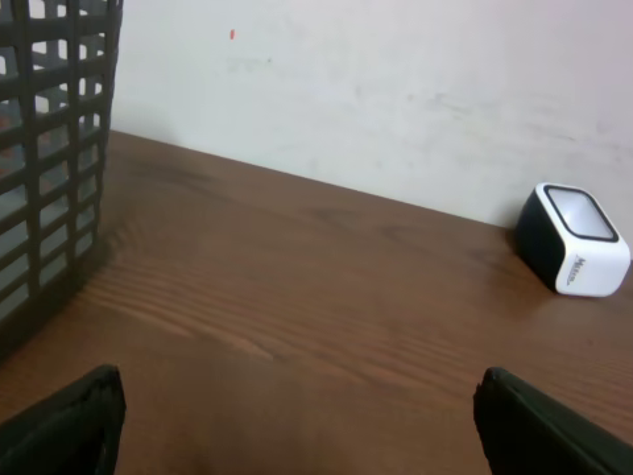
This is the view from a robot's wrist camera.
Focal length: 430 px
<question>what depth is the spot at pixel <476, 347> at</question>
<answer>38.3 centimeters</answer>
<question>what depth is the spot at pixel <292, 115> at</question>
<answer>58.6 centimeters</answer>
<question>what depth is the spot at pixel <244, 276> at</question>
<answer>39.8 centimeters</answer>
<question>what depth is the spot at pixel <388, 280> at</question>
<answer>44.6 centimeters</answer>
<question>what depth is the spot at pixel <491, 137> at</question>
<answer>56.9 centimeters</answer>
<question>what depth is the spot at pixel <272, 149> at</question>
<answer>61.5 centimeters</answer>
